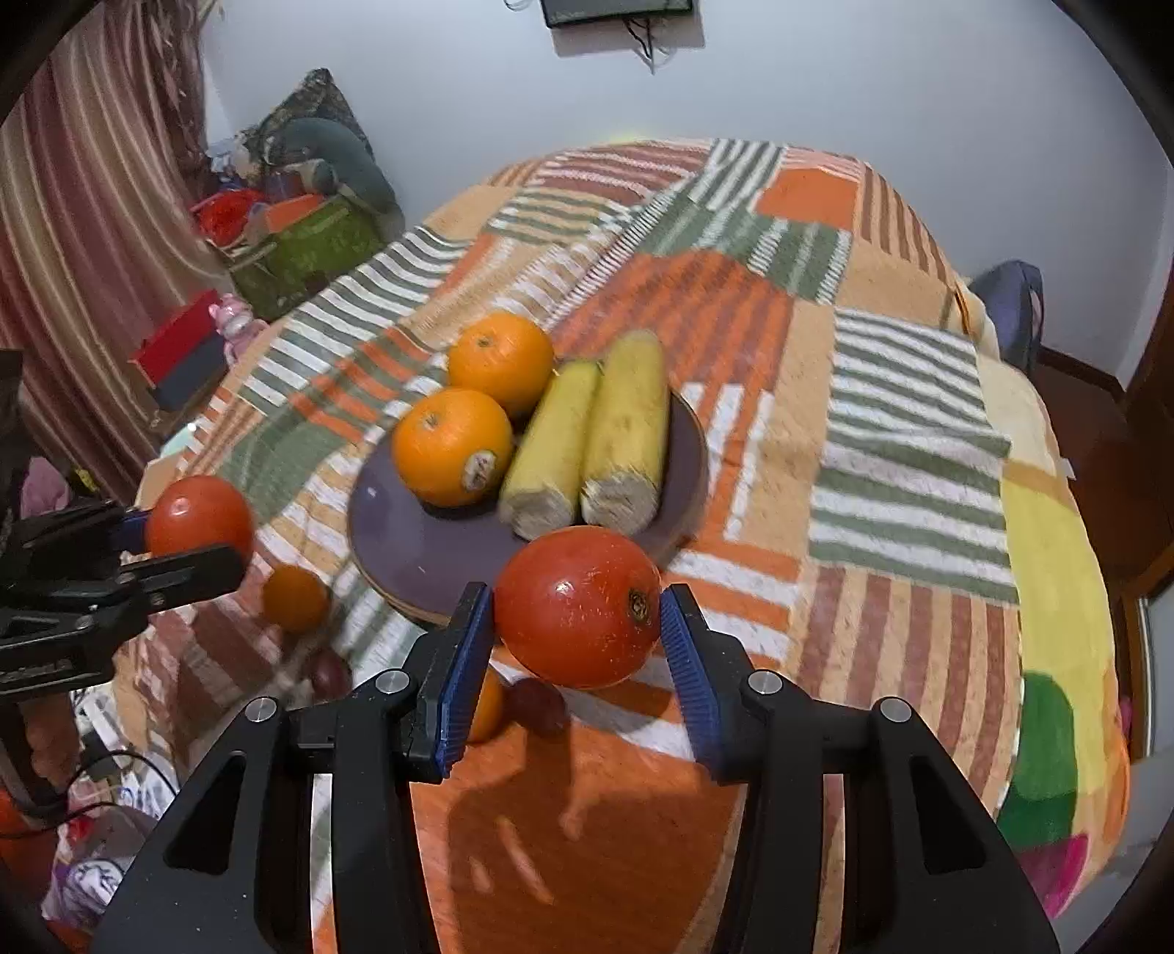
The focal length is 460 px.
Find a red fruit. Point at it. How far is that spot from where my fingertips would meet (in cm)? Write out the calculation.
Where the fingertips would meet: at (578, 612), depth: about 12.9 cm
Red fruit: at (577, 601), depth: about 10.3 cm
Ahead = object depth - fingertip depth = 10.3 - 12.9 = -2.6 cm
Right of the fingertips: about -0.1 cm
Down from the fingertips: about -1.0 cm
Distance = sqrt(ahead^2 + right^2 + down^2) = sqrt((-2.6)^2 + (-0.1)^2 + (-1.0)^2) = 2.8 cm
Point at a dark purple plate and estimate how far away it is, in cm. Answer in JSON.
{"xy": [417, 555], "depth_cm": 21.4}
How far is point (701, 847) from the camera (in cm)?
11.4
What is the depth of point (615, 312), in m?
0.333
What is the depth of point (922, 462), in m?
0.193
